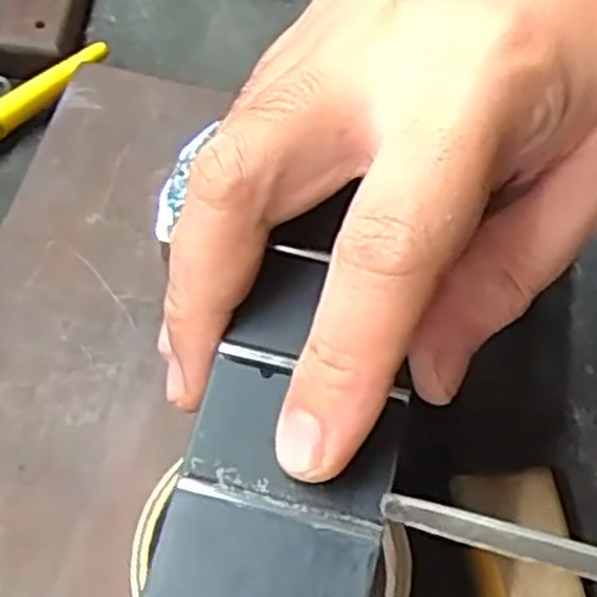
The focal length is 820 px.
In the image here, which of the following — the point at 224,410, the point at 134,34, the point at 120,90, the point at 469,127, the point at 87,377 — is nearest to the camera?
the point at 469,127

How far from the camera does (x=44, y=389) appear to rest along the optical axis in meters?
0.294

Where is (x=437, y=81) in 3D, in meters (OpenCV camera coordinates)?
(0.029, -0.045, 0.166)

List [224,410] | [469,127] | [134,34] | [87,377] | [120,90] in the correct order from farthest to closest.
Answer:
[134,34]
[120,90]
[87,377]
[224,410]
[469,127]

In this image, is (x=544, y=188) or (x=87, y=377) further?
(x=87, y=377)

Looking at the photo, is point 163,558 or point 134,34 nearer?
point 163,558

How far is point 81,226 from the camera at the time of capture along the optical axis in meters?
0.330

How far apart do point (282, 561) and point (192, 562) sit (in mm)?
18

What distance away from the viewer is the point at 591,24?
174mm

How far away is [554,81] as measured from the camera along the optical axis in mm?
169

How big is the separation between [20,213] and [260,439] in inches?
7.57

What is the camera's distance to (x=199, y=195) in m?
0.179

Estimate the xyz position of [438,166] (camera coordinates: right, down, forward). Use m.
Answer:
(0.027, -0.026, 0.158)

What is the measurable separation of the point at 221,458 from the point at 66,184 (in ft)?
0.643

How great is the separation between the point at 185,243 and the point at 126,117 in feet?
0.617

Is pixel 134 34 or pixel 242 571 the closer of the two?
pixel 242 571

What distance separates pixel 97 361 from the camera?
301 mm

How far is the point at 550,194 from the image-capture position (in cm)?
18.8

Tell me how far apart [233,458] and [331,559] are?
2.9cm

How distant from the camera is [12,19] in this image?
386mm

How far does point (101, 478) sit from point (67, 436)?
19 mm

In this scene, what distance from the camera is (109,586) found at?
26.3cm

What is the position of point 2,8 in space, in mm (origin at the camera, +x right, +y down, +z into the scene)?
(-142, -140, 388)
